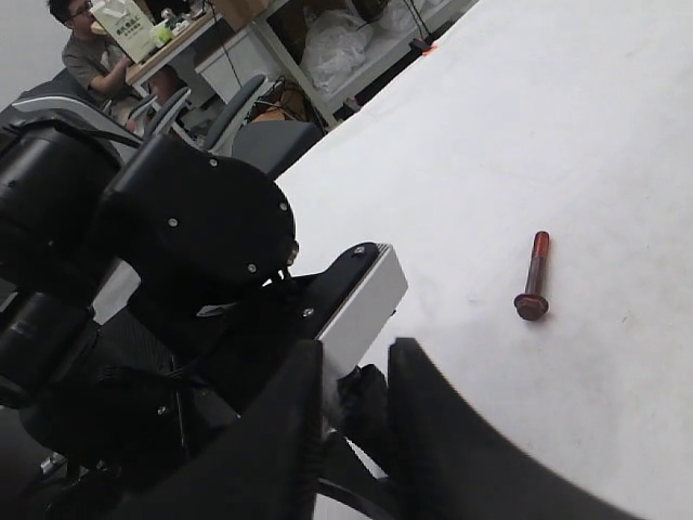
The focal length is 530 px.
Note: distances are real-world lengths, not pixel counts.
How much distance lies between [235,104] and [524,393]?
1.291 m

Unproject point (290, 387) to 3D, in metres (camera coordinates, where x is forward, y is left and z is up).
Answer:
(0.094, 0.011, -0.027)

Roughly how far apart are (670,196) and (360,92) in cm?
232.7

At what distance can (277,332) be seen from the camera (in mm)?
220

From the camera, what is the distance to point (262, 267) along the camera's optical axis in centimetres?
22.3

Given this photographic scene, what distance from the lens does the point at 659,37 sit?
461 millimetres

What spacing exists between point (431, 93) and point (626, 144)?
0.936ft

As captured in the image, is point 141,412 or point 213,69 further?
point 213,69

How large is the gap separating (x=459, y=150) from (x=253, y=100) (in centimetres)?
104.4

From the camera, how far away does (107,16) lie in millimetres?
2668

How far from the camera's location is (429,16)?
92.38 inches

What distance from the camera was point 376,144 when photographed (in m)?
0.630

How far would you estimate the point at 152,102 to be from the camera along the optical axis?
8.026 ft

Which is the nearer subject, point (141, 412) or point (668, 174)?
point (668, 174)

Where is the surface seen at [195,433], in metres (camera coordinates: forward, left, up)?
(0.443, 0.131, -0.166)

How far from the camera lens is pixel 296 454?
78 millimetres

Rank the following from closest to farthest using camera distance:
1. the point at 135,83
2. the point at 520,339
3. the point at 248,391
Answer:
the point at 248,391 → the point at 520,339 → the point at 135,83
